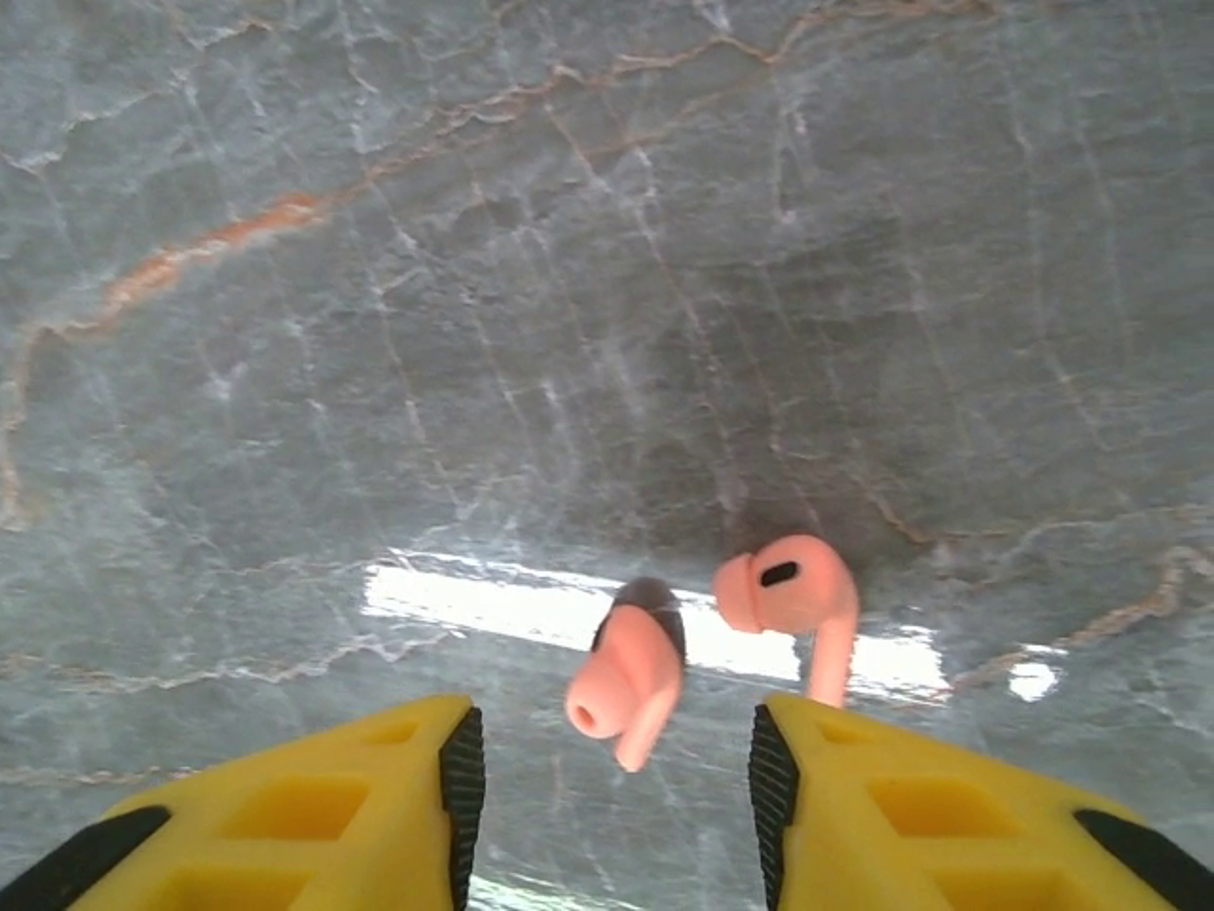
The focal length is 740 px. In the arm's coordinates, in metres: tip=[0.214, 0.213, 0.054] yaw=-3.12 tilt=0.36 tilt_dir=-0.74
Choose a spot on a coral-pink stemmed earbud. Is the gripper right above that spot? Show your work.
Coral-pink stemmed earbud: at (626, 687)
Spot straight below the gripper: (677, 602)
Error right in the image: about -0.005 m
Error up in the image: about -0.011 m
Image right, in the arm's axes = (cos(yaw), sin(yaw)) = (cos(-3.12), sin(-3.12)) = (-1.000, -0.022)
Image up, in the arm's axes = (-sin(yaw), cos(yaw)) = (0.022, -1.000)
Move = error right * image right + error up * image up = -0.005 * (-1.000, -0.022) + (-0.011) * (0.022, -1.000) = (0.005, 0.011) m
Goal = tip + move = (0.214, 0.213) + (0.005, 0.011) = (0.219, 0.224) m
Distance to move = sqrt(0.005^2 + 0.011^2) = 0.012 m
Lined up (within 0.02 m)? 0.012 < 0.02, so yes
